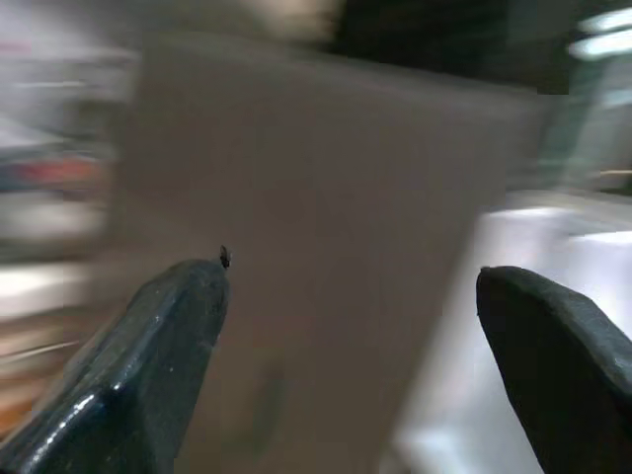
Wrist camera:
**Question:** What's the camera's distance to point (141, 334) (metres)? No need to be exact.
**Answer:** It's about 0.06 m away.

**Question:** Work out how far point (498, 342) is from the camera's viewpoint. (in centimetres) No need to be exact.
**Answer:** Point (498, 342) sits about 9 cm away.

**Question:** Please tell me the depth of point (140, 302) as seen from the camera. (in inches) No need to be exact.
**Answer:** 3 in from the camera.

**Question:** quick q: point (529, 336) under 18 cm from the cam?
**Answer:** Yep.

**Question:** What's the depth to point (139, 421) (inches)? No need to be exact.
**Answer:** Around 2 in.

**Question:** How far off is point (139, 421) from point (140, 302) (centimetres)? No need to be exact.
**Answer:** My estimate is 2 cm.

